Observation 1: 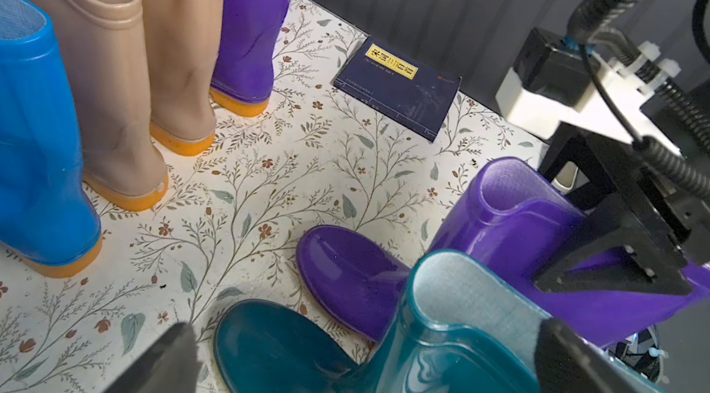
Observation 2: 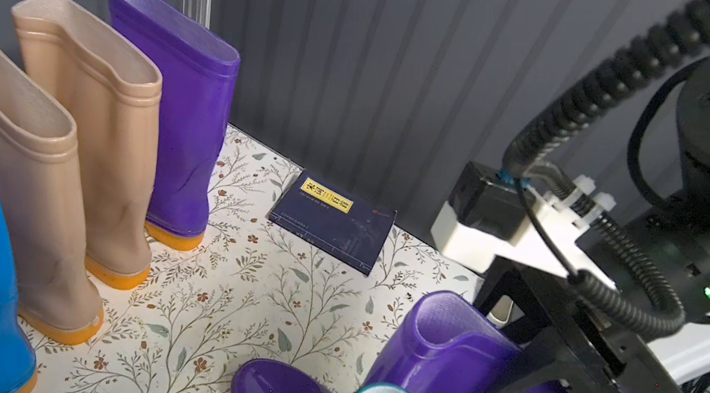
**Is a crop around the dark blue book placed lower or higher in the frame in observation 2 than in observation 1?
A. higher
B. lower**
B. lower

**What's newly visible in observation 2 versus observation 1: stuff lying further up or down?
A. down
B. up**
B. up

